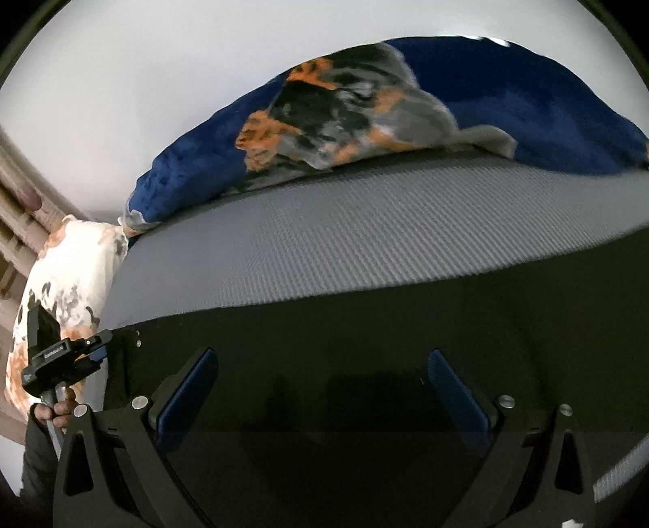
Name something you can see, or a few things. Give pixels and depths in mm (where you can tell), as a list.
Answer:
- black pants (365, 349): 155 mm
- white floral pillow (69, 284)
- grey honeycomb-textured mattress (324, 243): 215 mm

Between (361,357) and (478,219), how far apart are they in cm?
14.0

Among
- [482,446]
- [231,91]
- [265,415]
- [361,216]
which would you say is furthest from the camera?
[231,91]

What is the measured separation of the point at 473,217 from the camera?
0.173 meters

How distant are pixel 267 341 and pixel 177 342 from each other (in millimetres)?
115

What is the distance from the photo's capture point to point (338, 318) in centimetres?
17.4

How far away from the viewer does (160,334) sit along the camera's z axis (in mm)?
238

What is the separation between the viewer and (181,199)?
315 millimetres

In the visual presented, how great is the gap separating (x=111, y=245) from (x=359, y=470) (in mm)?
597

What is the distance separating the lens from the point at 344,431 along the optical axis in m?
0.132

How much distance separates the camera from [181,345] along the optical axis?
217mm

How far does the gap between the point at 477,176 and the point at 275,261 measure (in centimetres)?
21.0

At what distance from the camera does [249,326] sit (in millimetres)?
198

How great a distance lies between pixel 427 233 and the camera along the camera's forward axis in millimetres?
182

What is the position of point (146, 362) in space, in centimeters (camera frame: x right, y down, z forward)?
(-20.6, 9.8, 22.4)

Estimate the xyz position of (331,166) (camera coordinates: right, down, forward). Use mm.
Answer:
(8, -118, 248)

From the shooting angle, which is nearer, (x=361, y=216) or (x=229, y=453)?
(x=229, y=453)

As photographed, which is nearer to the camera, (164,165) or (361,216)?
(361,216)
